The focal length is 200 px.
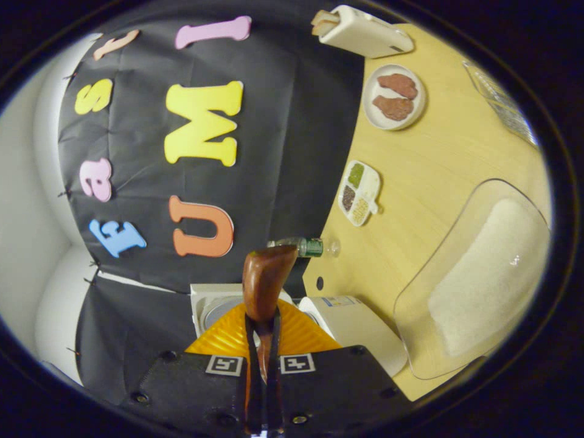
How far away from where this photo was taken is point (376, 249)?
43.9 centimetres

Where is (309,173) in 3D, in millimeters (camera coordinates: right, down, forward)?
(70, -188, 699)

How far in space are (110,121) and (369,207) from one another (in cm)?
103.4

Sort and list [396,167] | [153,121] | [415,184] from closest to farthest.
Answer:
[415,184]
[396,167]
[153,121]

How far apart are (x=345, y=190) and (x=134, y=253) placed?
1020 millimetres

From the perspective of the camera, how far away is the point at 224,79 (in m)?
0.46

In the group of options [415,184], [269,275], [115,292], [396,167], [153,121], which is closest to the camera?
[269,275]

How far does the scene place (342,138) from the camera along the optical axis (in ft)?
2.08

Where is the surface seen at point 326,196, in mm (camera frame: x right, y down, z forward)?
(136, -100, 752)

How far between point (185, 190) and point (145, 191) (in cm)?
19.5

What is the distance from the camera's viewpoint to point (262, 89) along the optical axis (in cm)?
50.4

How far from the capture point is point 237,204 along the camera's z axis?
28.54 inches

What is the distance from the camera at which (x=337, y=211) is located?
0.67m

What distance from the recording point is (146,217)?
0.69m

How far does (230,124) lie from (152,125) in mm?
318

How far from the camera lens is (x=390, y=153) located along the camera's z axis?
1.323ft

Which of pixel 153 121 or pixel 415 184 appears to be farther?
pixel 153 121

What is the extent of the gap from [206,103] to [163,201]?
0.48m

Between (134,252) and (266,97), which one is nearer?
(266,97)

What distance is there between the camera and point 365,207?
484 millimetres

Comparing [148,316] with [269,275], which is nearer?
[269,275]

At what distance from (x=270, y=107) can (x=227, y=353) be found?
691mm

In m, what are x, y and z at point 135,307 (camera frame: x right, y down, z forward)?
(-0.838, 0.567, 0.704)
